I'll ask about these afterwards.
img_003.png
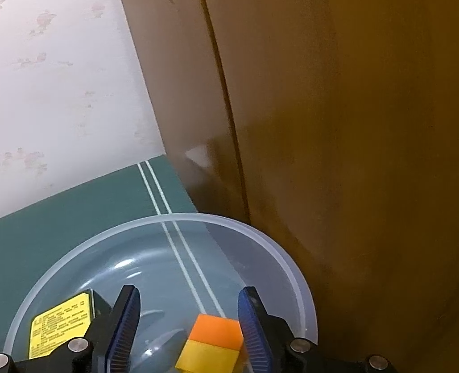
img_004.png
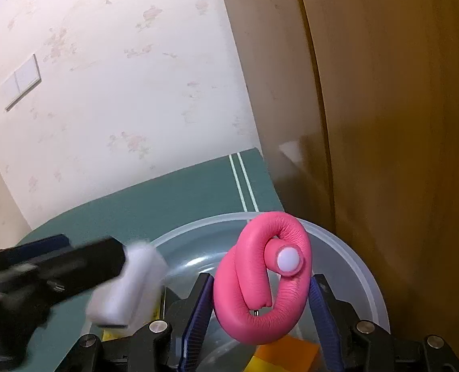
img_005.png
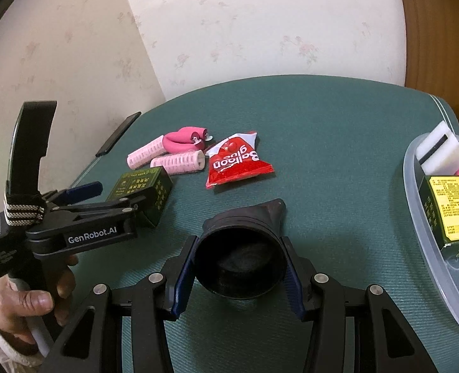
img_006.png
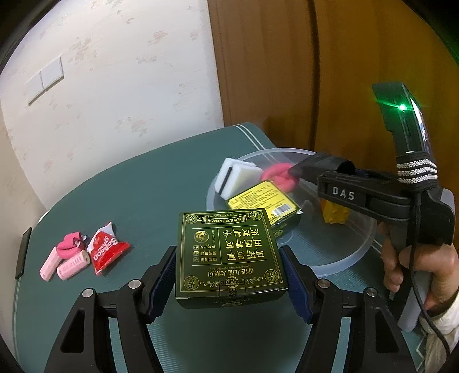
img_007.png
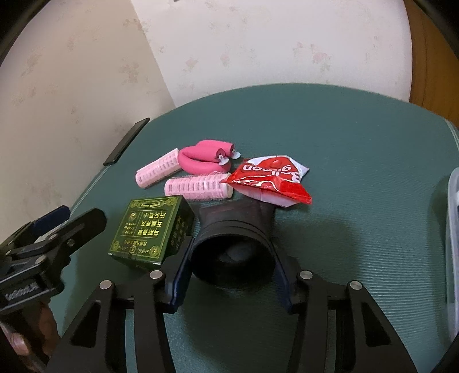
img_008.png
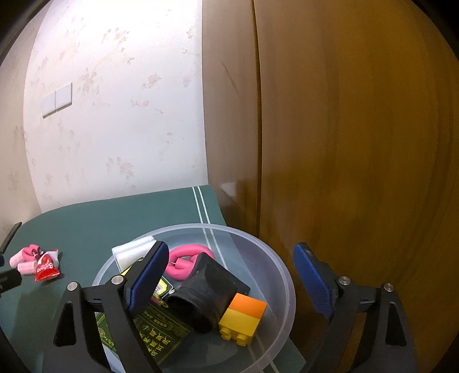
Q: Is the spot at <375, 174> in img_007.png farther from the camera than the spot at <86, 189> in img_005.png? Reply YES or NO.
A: NO
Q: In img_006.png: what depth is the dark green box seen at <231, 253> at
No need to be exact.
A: approx. 0.10 metres
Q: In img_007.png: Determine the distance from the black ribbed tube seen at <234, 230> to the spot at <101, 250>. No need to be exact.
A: approx. 0.20 metres
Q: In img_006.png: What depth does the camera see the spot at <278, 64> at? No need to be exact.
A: approx. 0.26 metres
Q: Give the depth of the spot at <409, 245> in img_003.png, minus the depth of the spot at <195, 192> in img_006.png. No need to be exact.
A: -0.18 metres
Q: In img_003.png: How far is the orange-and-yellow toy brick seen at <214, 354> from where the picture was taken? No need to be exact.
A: approx. 0.13 metres
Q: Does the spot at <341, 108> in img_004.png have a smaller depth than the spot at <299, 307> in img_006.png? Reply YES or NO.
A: NO
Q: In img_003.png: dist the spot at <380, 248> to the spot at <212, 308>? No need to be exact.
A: approx. 0.13 metres
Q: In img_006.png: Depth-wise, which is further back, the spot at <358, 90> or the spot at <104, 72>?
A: the spot at <104, 72>
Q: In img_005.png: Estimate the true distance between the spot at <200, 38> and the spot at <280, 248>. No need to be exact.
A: approx. 0.62 metres
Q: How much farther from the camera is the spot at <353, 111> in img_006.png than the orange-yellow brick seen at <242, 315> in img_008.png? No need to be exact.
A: 0.06 metres
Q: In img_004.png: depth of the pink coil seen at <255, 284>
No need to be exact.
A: approx. 0.10 metres
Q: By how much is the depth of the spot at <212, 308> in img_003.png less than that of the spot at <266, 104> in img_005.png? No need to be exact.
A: 0.07 metres
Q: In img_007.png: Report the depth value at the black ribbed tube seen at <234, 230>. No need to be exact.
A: approx. 0.09 metres
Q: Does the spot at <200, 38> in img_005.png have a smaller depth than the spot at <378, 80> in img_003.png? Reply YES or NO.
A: NO
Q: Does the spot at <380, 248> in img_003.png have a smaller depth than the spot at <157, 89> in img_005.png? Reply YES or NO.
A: YES
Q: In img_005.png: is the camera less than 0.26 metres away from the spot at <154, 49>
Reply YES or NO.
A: NO
